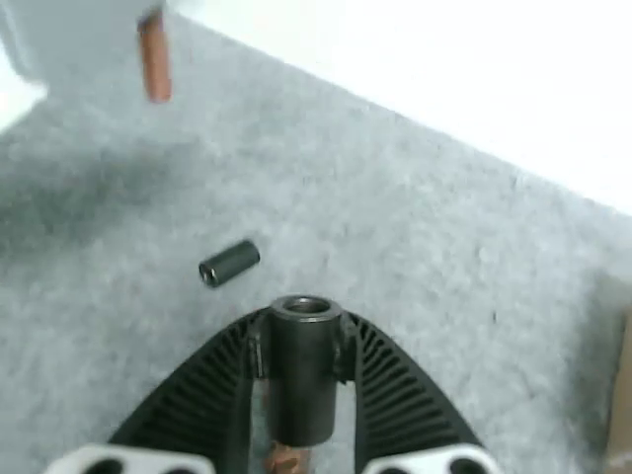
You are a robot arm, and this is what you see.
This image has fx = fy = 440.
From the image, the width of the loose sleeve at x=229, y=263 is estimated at 0.7 inches.
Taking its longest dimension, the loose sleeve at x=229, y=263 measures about 1.4 inches.
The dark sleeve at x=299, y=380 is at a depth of 4.5 inches.
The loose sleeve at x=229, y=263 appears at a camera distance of 10.3 inches.
